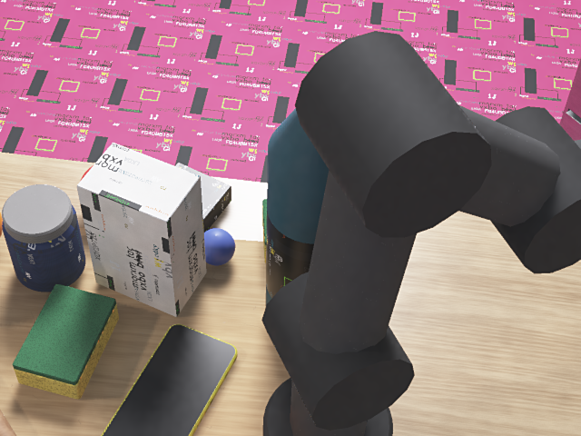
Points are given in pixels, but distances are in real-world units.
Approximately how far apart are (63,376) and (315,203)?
0.300 metres

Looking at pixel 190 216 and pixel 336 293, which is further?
pixel 190 216

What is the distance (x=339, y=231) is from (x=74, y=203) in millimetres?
528

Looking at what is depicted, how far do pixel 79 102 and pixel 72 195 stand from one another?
1253mm

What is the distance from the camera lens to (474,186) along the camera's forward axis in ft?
2.159

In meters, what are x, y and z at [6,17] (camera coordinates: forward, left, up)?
(2.545, 0.709, 0.500)

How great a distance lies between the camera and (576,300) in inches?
42.50

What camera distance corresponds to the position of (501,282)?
1092 mm

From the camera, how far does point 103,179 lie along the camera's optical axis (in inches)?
37.94

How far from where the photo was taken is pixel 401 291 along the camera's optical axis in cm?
108.1

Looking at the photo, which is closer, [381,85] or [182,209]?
[381,85]

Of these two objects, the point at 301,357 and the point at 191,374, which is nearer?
the point at 301,357

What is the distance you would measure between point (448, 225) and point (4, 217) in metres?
0.479

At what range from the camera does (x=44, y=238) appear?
1.000 meters

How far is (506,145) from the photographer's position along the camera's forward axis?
2.335 ft

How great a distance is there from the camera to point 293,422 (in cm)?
91.5

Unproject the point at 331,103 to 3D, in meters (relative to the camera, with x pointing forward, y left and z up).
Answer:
(0.643, -0.026, 0.072)

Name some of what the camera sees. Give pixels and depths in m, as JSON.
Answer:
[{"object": "sponge", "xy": [66, 341], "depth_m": 0.989}, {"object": "box", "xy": [144, 228], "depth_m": 0.957}]
